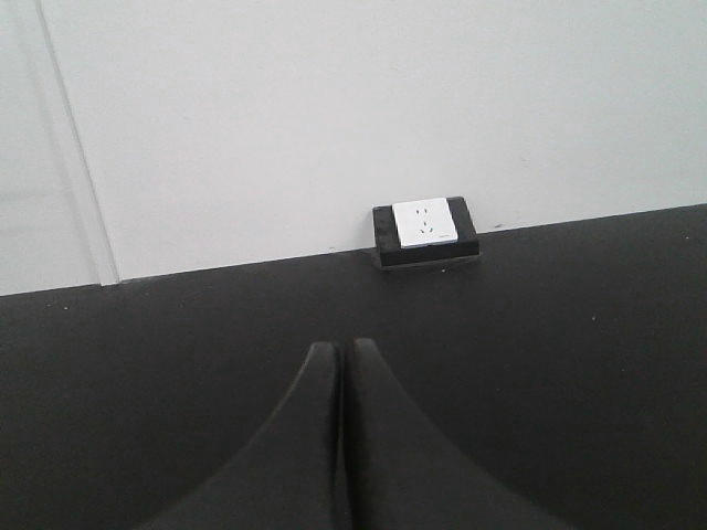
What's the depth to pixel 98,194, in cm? Roughly 82.8 cm.
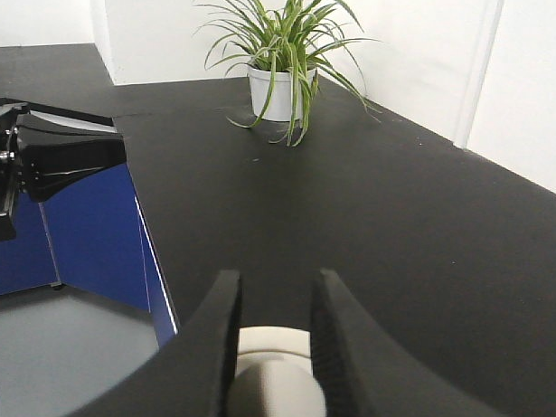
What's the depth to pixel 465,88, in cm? Roughly 100.9 cm.
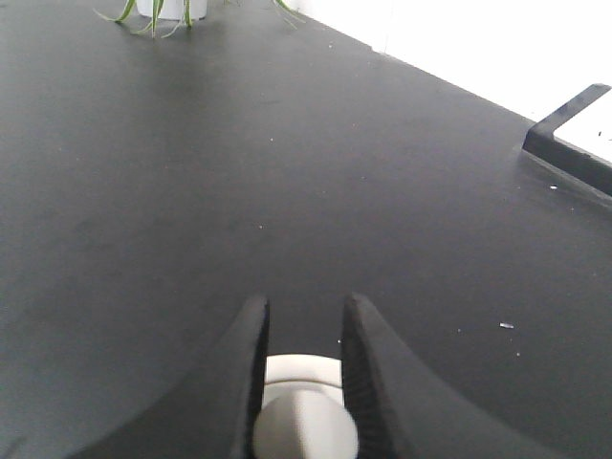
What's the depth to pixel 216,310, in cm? Roughly 27.2 cm.
